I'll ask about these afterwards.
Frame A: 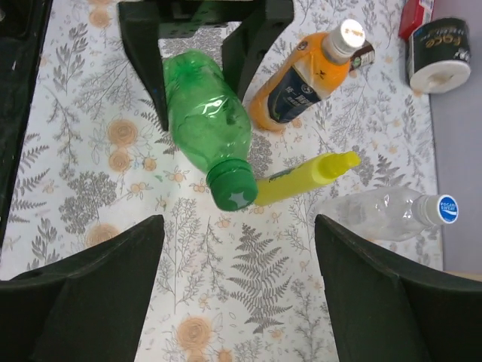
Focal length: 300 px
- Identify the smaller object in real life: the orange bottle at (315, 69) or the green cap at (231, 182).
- the green cap
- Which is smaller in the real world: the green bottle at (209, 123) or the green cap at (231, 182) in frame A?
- the green cap
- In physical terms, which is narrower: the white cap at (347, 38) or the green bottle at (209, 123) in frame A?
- the white cap
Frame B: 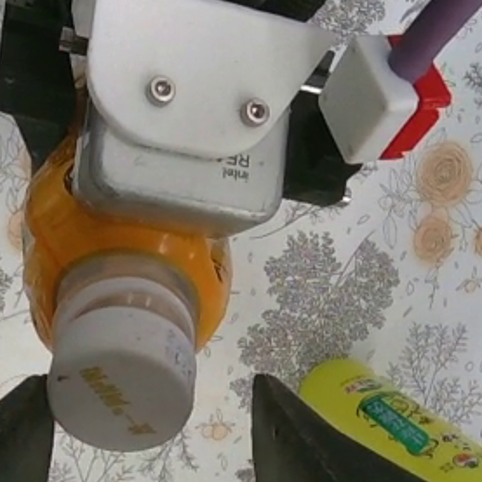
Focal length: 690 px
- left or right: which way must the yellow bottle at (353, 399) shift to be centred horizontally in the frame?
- left
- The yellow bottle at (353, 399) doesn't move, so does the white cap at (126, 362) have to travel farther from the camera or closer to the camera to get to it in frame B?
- farther
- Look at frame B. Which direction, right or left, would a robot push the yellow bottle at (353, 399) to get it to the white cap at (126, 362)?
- left
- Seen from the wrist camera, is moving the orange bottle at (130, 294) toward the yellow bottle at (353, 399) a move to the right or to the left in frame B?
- right
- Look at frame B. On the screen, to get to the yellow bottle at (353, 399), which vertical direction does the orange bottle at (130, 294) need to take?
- down
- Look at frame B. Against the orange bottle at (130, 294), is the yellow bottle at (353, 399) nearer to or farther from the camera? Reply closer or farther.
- farther
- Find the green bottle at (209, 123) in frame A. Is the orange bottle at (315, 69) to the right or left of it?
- right
